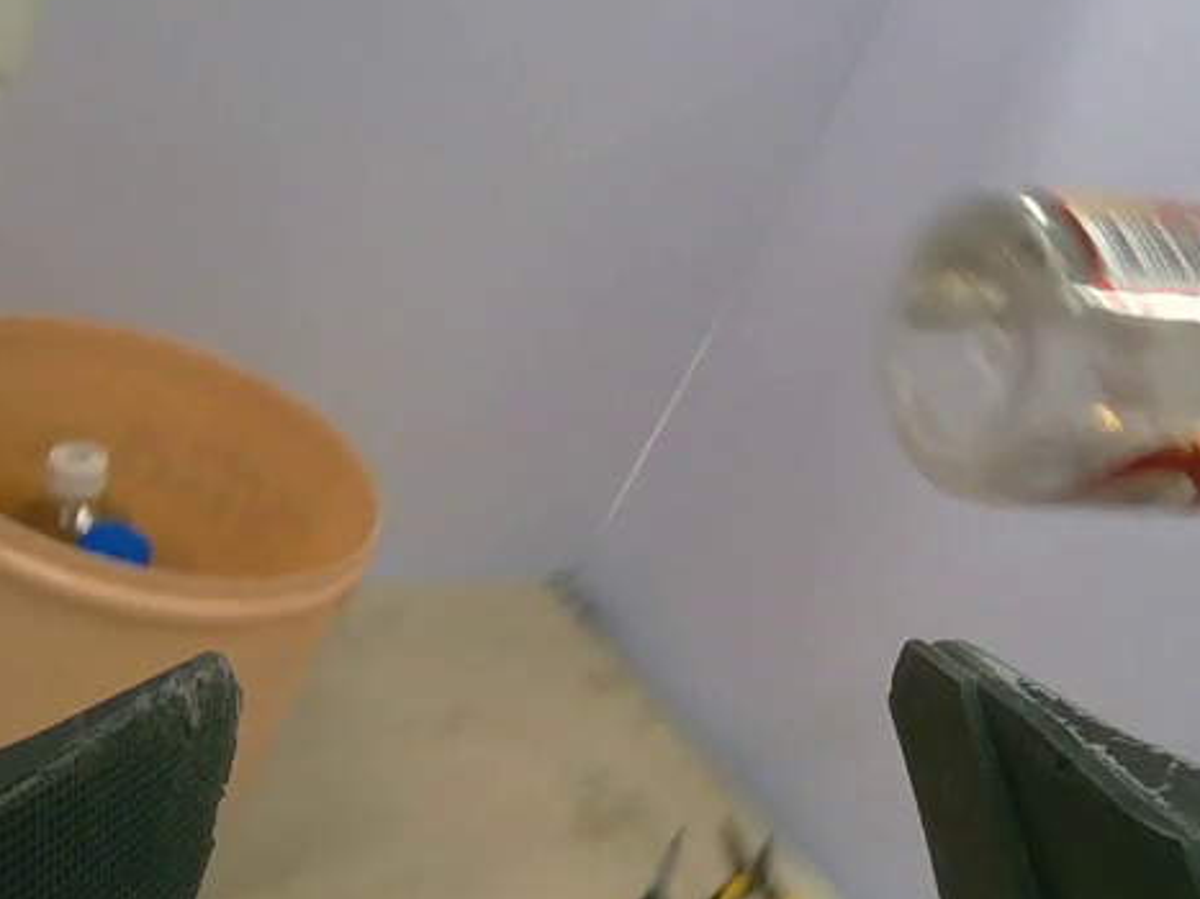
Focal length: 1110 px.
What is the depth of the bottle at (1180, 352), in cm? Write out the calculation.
True size ≈ 5.5 cm
Edge pixels: (1175, 506), (1186, 206)
Apparent size = √((1186 - 1175)² + (506 - 206)²) = 300 px
Depth = focal length × true size / apparent size = 1110 × 5.5 / 300 = 20.4 cm
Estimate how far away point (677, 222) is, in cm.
97.8
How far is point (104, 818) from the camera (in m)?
0.104
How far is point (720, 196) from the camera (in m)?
0.993
